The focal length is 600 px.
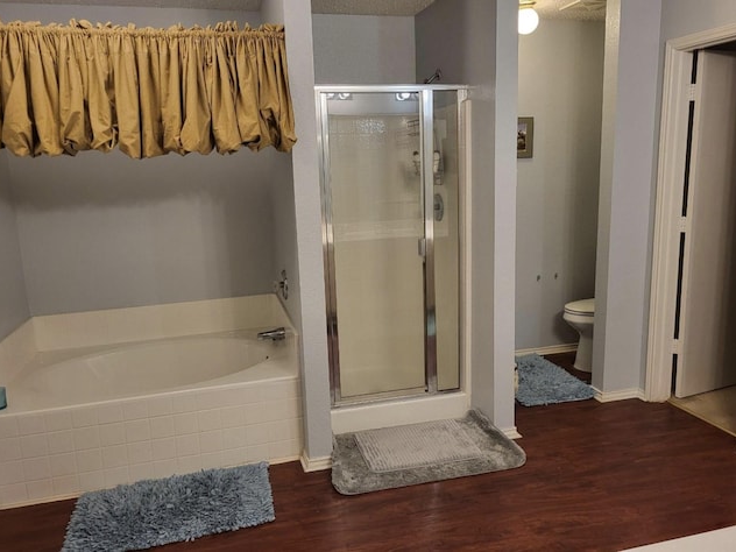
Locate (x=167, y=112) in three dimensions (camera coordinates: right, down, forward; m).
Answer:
(-0.82, -0.67, 2.44)

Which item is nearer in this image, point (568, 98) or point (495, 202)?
point (495, 202)

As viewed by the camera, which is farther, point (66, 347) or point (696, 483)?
point (66, 347)

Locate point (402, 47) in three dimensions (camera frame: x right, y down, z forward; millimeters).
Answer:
(218, -1455, 3804)

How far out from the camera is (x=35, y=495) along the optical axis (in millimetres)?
2651

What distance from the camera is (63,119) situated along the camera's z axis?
2.35m

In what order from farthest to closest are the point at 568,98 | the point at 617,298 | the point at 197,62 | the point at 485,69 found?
the point at 568,98 > the point at 617,298 > the point at 485,69 > the point at 197,62

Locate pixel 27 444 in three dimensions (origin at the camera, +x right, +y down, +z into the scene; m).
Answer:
(-1.48, 0.73, 2.60)

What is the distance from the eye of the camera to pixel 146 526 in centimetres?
241

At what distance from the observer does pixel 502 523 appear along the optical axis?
2419 millimetres

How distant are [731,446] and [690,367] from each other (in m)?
0.62

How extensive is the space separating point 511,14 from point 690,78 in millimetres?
1157

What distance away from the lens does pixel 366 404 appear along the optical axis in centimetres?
323

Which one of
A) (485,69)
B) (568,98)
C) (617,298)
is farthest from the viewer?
(568,98)

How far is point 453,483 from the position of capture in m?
2.72

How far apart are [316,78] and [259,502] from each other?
96.8 inches

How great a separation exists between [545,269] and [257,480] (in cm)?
260

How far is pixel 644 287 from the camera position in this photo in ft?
11.4

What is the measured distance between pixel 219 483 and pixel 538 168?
293cm

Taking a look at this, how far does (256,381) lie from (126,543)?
33.9 inches

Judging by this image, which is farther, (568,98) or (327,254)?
(568,98)

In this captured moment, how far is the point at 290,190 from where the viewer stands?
9.15ft

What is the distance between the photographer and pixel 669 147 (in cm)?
326
